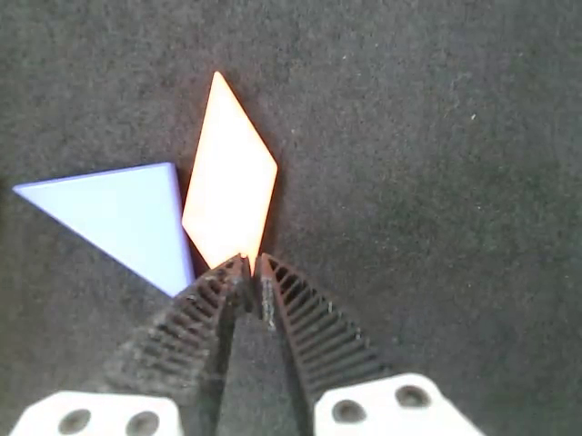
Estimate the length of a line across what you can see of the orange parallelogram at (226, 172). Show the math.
Real size ≈ 2.7 cm
Edge pixels: (193, 165), (274, 183)
Size in the image = sqrt((274 - 193)^2 + (183 - 165)^2) = 83 px
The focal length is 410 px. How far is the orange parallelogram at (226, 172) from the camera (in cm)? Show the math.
Depth = focal length * real size / size in the image = 410 * 2.7 / 83 = 13.3 cm
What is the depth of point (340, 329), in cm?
9.5
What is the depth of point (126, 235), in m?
0.133
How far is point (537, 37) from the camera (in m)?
0.142
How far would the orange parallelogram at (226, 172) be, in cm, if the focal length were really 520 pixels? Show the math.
Depth = focal length * real size / size in the image = 520 * 2.7 / 83 = 16.9 cm
